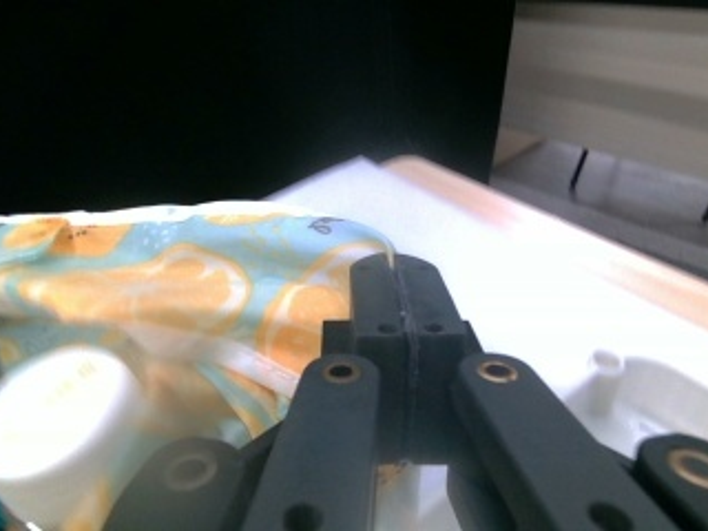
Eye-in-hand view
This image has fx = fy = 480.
Query: Between the surface at [576, 244] and the surface at [660, 89], what's closest to the camera?
A: the surface at [660, 89] B: the surface at [576, 244]
Result: B: the surface at [576, 244]
Query: Given 1 m, is the surface at [529, 184] nearer the camera than that?
A: Yes B: No
Result: B: No
Query: camera to the surface at [483, 74] distance pls
A: 1.20 m B: 2.09 m
Result: A: 1.20 m
Query: farther from camera: the surface at [326, 211] than the surface at [474, 76]?
A: No B: Yes
Result: A: No
Query: distance camera the surface at [576, 38]
A: 2.09 m B: 0.87 m C: 1.35 m
Result: C: 1.35 m
Query: What is the Euclidean distance between the surface at [576, 244] and the surface at [326, 211]?
A: 0.23 m B: 0.11 m
Result: A: 0.23 m
